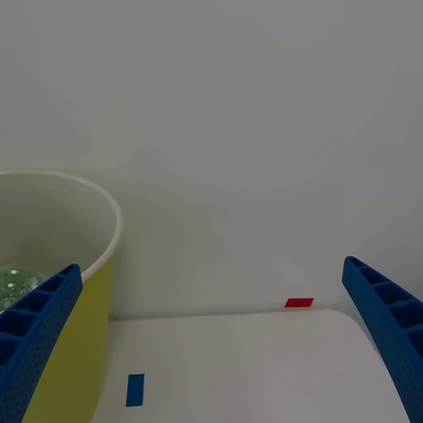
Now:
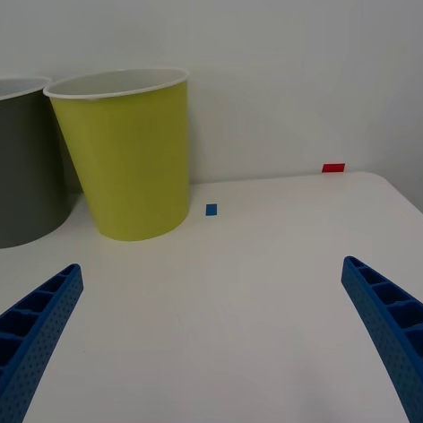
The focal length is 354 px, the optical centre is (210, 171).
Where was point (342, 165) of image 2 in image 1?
[310, 300]
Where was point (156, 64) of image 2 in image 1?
[72, 168]
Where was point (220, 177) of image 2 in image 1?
[153, 311]
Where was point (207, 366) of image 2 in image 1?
out of view
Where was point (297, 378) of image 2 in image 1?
out of view
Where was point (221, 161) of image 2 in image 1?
[157, 293]
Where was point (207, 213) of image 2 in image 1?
[128, 400]
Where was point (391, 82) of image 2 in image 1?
[384, 215]
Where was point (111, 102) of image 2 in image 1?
out of view
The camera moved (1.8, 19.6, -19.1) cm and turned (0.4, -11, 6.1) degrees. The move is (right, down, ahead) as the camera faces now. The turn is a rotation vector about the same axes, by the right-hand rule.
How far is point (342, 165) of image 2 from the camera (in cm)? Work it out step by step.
Match in image 1: (310, 300)
Lens distortion: small
Without the rotation = (310, 300) rotated by (-0.4, 11, -6.1) degrees = (404, 297)
Shift in y = 297 - 165 = 132 px
Pixels from centre = 297 - 171 = 126 px
Depth = (focal length * move down - pixels from centre * move ahead) / shift = (354 * 19.6 - 126 * (-19.1)) / 132 = (6938.4 - (-2406.6)) / 132 = 9345 / 132 = 70.8 cm
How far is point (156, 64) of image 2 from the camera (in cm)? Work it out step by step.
Match in image 1: (72, 168)
Lens distortion: small
Without the rotation = (72, 168) rotated by (-0.4, 11, -6.1) degrees = (146, 181)
Shift in y = 181 - 64 = 117 px
Pixels from centre = 181 - 171 = 10 px
Depth = (focal length * move down - pixels from centre * move ahead) / shift = (354 * 19.6 - 10 * (-19.1)) / 117 = (6938.4 - (-191)) / 117 = 7129.4 / 117 = 60.9 cm
